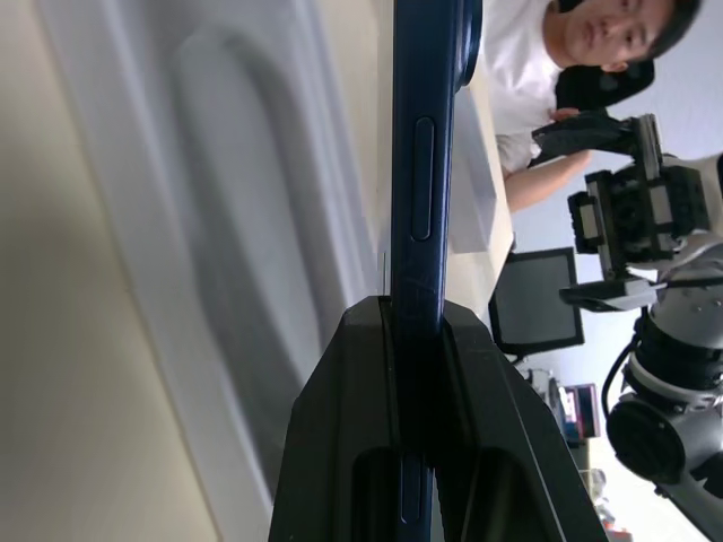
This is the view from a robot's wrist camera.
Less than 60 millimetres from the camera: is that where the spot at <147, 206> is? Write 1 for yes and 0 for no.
0

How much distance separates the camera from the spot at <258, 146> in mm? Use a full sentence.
Looking through the camera, the spot at <258, 146> is about 149 millimetres away.

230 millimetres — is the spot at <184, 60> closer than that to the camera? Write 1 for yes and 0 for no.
1

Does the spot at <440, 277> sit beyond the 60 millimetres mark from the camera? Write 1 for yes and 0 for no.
1

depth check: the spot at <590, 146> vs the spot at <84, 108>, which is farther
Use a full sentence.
Given the spot at <590, 146> and the spot at <84, 108>, the farther one from the lens is the spot at <590, 146>.

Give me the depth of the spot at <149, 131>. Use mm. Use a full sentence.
The z-distance from the camera to the spot at <149, 131> is 110 millimetres.

